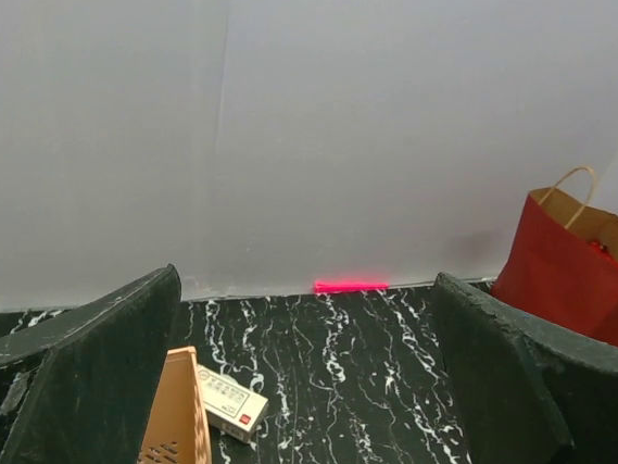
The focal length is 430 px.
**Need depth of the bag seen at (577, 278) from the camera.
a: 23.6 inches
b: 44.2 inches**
a

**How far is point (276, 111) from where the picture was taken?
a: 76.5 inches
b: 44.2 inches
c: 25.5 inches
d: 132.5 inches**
c

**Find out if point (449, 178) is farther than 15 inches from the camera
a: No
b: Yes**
b

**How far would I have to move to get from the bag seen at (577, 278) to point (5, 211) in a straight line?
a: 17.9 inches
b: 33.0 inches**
b

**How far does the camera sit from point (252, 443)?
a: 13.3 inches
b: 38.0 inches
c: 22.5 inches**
c

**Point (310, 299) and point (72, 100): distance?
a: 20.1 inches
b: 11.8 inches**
a

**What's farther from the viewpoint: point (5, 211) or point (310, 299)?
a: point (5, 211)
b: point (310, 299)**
b

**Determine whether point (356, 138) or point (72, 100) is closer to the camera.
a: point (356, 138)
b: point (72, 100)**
b

